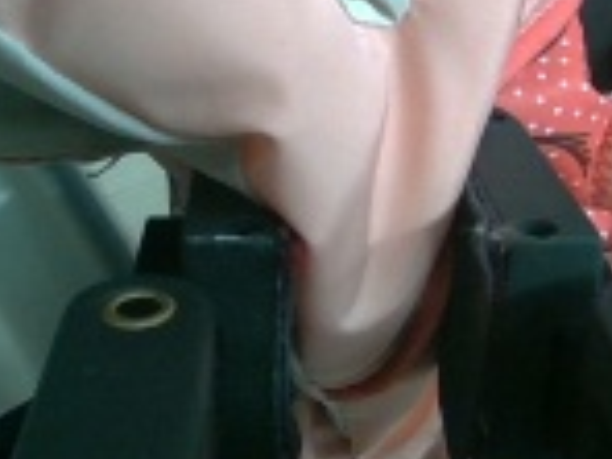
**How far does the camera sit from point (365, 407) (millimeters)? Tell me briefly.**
Point (365, 407) has a depth from the camera of 96 mm.

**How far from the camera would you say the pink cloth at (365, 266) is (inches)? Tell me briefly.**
The pink cloth at (365, 266) lies at roughly 3.4 in from the camera.

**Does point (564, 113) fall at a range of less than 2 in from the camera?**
No.

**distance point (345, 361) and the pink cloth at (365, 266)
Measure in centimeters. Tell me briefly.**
The pink cloth at (365, 266) lies at a distance from point (345, 361) of about 1.1 cm.

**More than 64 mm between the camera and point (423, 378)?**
Yes.

